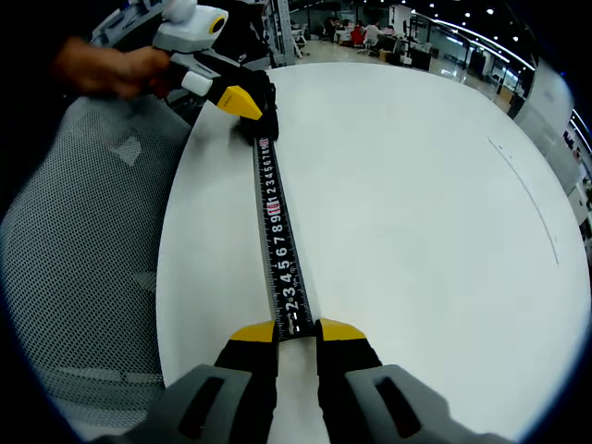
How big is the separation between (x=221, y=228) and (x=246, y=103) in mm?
129

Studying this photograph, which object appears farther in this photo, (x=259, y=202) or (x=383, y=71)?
(x=383, y=71)

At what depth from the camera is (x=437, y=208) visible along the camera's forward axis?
0.533 ft

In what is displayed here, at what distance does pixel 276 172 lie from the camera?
185mm

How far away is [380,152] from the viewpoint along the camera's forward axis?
0.206m

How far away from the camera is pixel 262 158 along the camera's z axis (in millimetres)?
197

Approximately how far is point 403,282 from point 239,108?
222 mm

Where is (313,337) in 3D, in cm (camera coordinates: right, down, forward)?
(1.0, 7.4, 11.8)

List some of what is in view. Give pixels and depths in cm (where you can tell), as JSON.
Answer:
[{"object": "blade", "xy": [272, 217], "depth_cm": 15.9}, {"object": "grey mesh chair seat", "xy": [83, 259]}]

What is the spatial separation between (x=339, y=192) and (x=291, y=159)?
0.229 feet

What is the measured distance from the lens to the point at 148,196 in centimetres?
20.1

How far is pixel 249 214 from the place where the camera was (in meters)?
0.177

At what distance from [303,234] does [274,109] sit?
0.150 m

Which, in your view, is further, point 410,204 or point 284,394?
point 410,204

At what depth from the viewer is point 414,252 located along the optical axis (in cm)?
14.5

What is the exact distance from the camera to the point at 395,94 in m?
0.297

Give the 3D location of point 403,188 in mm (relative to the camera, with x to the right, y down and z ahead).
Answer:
(107, -41, 177)

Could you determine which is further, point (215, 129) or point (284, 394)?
point (215, 129)
